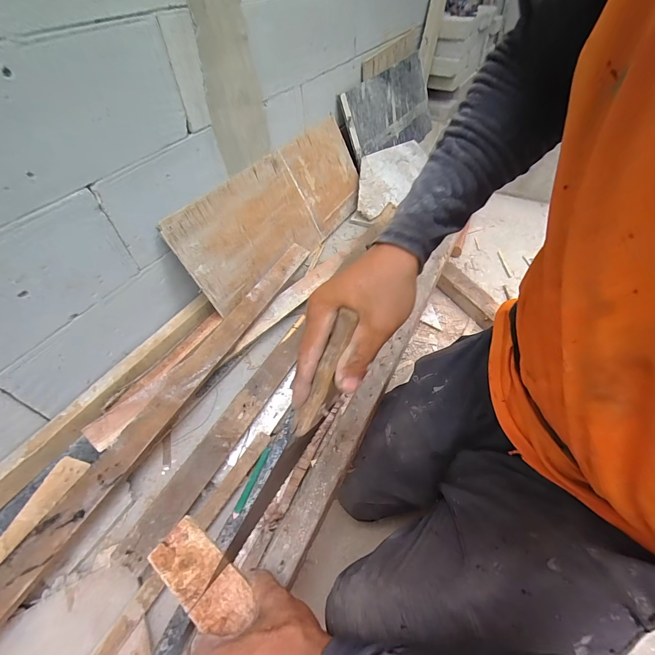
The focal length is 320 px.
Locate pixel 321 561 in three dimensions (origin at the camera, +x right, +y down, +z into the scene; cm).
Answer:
(-1.1, 41.6, 57.8)

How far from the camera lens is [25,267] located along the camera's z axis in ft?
1.82

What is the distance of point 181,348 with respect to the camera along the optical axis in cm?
80.3

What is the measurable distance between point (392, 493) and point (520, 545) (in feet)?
0.69

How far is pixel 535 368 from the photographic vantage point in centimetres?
31.6

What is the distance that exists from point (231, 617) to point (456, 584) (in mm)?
222

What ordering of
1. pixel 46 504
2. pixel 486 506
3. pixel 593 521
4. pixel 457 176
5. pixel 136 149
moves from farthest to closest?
pixel 136 149, pixel 46 504, pixel 486 506, pixel 593 521, pixel 457 176

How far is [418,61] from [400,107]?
24.4 centimetres

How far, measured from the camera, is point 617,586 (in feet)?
0.93

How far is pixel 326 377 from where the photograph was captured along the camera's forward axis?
278 millimetres

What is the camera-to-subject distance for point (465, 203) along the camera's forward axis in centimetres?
29.0

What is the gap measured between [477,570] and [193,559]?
0.29m

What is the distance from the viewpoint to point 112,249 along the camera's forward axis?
67.2 centimetres

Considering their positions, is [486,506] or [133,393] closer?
[486,506]

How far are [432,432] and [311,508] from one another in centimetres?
20.1

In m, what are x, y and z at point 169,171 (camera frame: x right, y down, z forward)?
(-0.354, -0.349, 0.727)

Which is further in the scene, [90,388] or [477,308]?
[477,308]

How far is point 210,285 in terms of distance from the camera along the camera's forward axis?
2.711 feet

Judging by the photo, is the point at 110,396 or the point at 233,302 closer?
the point at 110,396

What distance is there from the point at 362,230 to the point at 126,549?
1096 millimetres

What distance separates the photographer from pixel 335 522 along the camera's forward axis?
2.001ft

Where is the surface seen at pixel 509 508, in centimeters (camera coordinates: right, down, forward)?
(19.9, 19.7, 35.4)

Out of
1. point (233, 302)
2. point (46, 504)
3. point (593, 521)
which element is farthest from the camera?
point (233, 302)
